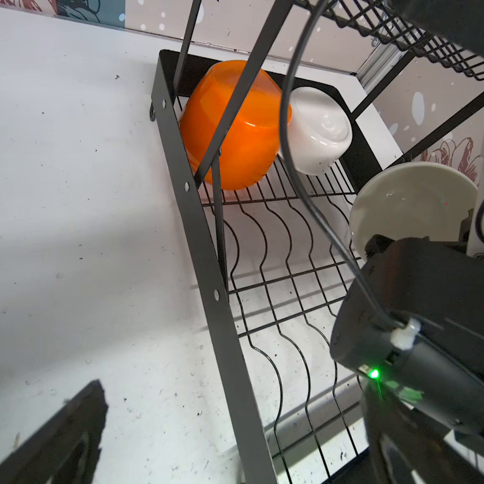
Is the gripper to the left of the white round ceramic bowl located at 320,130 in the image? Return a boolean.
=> true
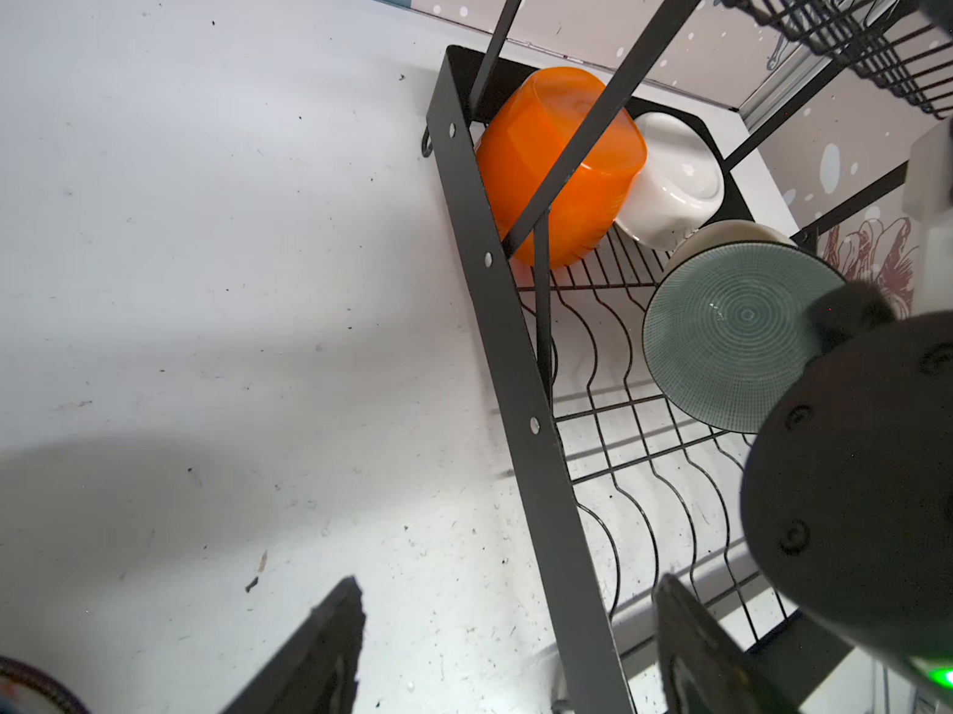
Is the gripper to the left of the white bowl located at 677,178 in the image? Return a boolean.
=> true
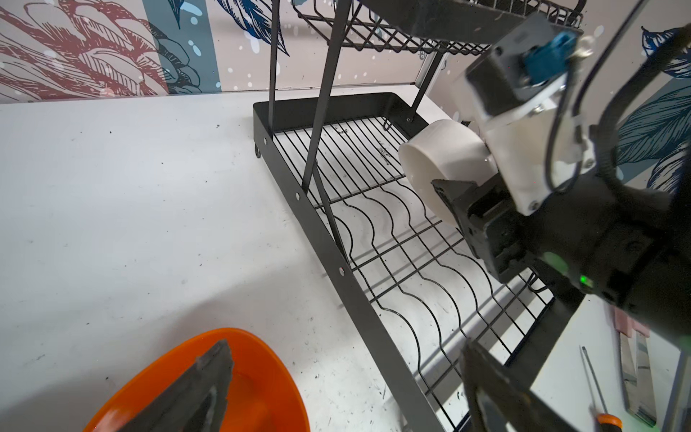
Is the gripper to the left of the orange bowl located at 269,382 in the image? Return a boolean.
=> false
